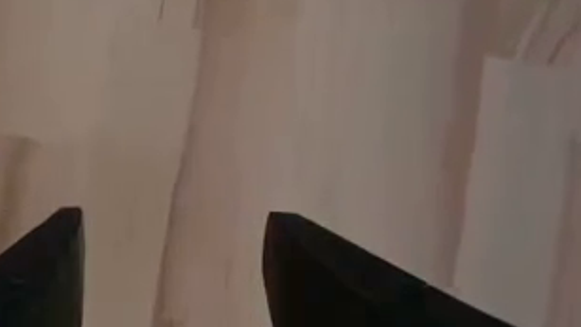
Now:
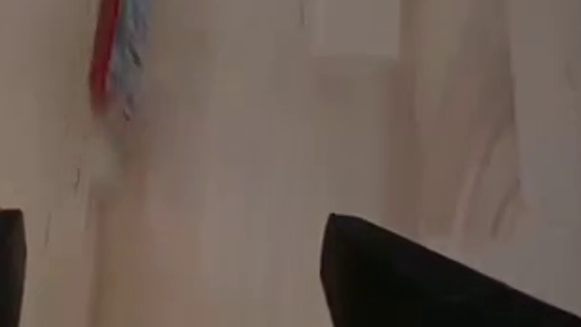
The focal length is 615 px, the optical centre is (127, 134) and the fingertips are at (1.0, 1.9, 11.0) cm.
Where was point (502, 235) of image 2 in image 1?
[558, 64]
